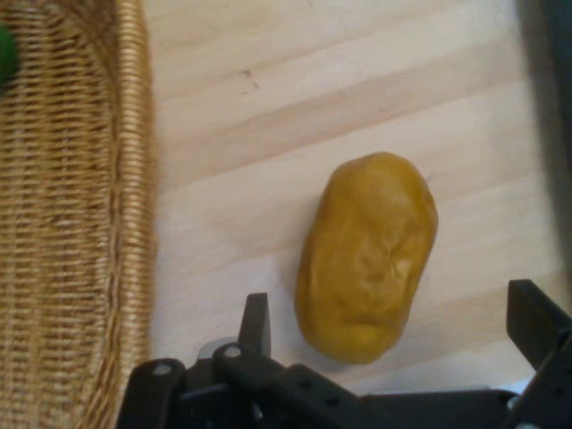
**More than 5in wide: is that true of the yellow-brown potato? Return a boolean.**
false

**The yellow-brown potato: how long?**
about 3.5in

